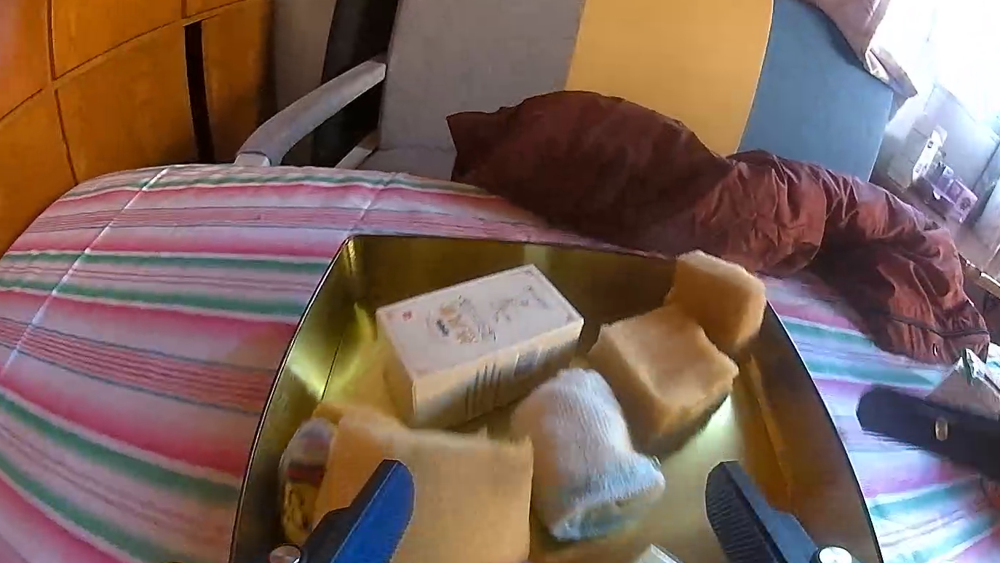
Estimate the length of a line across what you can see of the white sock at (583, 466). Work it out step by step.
Actual size ≈ 7.5 cm
Edges: (533, 390), (622, 526)
Size in the image = √((622 - 533)² + (526 - 390)²) = 163 px
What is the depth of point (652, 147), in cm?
33.6
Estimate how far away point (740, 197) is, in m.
0.313
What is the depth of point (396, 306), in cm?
21.0
